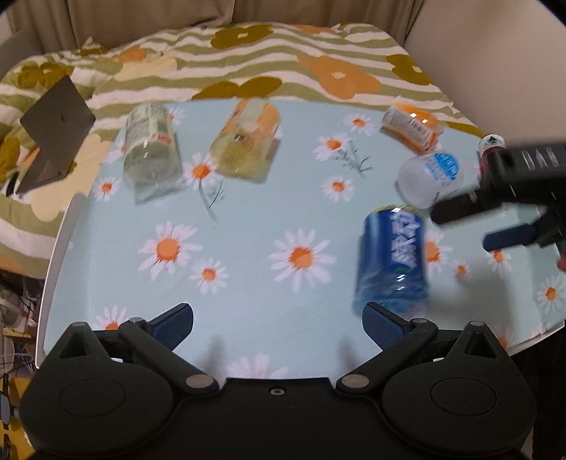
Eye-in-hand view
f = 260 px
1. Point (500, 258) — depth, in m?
The depth is 0.275 m.
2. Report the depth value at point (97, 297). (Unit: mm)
Approximately 217 mm.
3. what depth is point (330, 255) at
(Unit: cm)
The camera is 25.9 cm from point (330, 255).
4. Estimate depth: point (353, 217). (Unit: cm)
Depth: 28.1 cm.
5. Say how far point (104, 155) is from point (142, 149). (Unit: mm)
About 453 mm.
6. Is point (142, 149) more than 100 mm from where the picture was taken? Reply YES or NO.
YES
